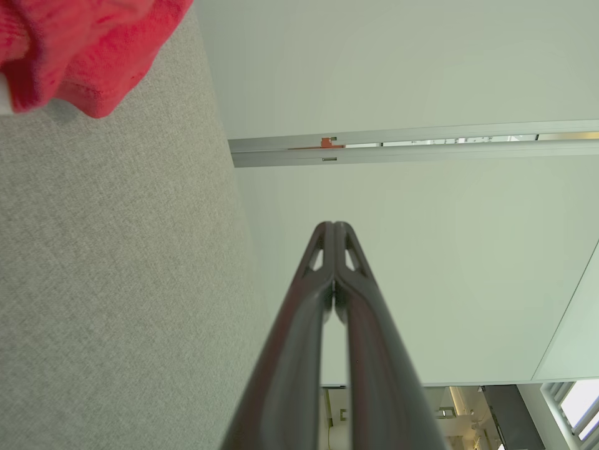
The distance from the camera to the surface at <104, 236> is 19cm.
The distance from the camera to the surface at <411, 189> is 73cm.
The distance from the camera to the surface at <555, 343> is 94cm.
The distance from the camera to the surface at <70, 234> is 17cm.
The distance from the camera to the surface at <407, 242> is 81cm.
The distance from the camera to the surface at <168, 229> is 26cm.
